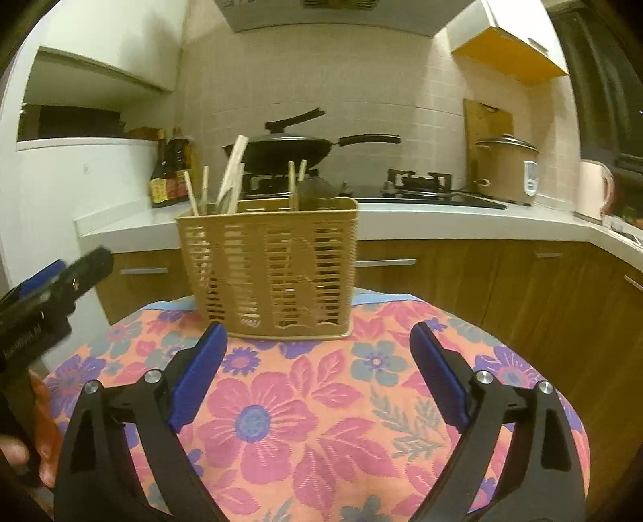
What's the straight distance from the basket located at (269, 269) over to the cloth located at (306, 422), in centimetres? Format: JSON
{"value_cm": 14.3}

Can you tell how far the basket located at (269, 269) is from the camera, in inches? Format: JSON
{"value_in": 9.2}

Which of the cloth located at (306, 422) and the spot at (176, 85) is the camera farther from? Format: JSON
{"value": "spot at (176, 85)"}

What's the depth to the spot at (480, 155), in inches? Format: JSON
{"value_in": 28.8}

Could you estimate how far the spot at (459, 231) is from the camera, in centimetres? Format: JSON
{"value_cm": 40.5}

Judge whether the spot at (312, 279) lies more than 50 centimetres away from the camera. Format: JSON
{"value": false}

